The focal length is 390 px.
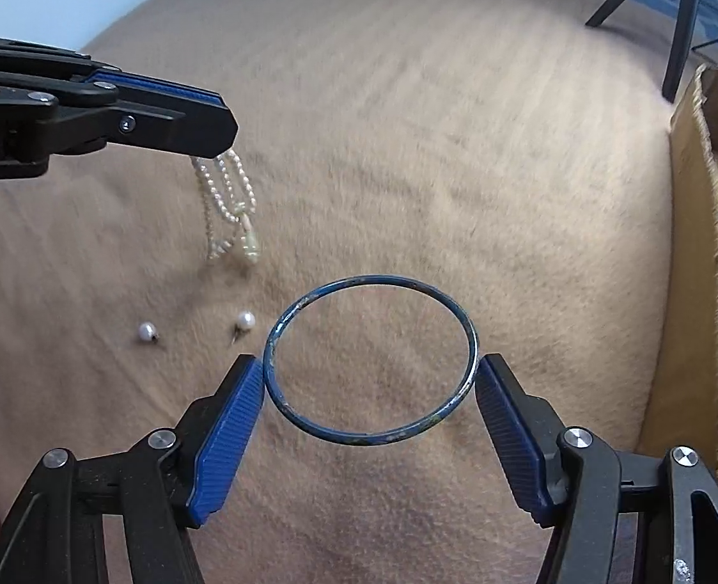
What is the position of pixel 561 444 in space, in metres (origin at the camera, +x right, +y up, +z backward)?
(0.044, -0.034, -0.074)

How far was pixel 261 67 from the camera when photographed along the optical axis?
0.874 ft

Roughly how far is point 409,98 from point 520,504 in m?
0.235

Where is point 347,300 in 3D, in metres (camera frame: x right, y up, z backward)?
(-0.005, -0.004, -0.178)

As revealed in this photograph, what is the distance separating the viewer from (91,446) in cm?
15.9

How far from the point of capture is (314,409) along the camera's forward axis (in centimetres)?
16.0

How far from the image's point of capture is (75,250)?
0.696ft

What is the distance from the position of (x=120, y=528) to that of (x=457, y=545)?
155 mm

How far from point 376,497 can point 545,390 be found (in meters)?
0.083

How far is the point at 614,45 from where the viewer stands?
0.851 feet

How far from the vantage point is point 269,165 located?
0.218 meters

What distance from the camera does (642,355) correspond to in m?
0.150

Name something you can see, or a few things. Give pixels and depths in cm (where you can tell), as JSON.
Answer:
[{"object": "pearl necklace", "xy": [227, 205]}, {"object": "thin blue bangle", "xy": [371, 286]}, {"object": "open cardboard box", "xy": [690, 243], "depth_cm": 13.7}]

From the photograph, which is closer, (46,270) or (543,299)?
(543,299)

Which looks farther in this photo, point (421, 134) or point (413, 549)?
point (421, 134)

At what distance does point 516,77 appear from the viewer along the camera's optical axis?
0.779ft

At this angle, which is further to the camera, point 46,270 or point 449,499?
point 46,270

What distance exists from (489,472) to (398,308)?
8.2cm
